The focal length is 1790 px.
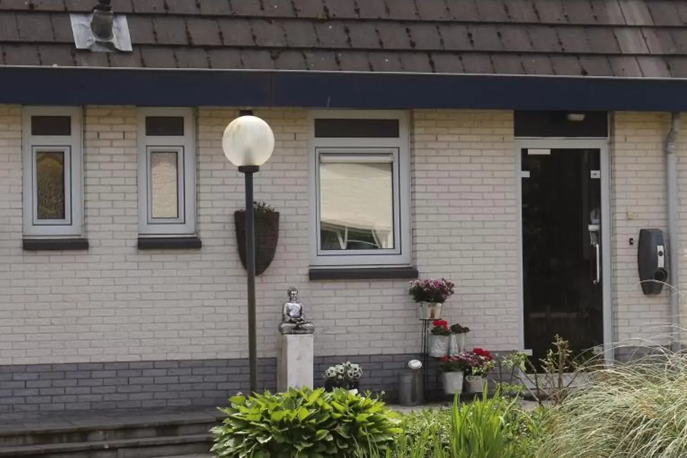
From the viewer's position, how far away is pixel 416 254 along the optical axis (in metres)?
16.6

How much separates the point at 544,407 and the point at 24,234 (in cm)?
567

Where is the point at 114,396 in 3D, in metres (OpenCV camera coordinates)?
(-1.99, 1.46, 15.57)

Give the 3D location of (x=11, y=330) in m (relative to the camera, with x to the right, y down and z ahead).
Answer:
(-2.84, 0.86, 15.28)

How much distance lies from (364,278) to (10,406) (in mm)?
3392

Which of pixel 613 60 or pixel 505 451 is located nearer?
pixel 505 451

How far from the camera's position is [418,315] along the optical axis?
16.5 meters

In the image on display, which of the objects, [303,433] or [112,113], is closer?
[303,433]

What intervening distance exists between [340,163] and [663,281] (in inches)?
126

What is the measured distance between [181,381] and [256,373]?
140cm

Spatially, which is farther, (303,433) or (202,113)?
(202,113)

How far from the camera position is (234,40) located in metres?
15.8

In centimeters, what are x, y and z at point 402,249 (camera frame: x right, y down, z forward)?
(55, 19, 1666)

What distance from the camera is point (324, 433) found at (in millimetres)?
12224

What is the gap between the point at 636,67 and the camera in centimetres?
1688

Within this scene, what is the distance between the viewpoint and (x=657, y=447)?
9255mm

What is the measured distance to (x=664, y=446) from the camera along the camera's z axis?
30.4 feet

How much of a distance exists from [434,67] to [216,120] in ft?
6.74

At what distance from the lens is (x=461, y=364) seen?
640 inches

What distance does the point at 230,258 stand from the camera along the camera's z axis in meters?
15.9

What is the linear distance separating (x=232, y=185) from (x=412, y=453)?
16.2ft
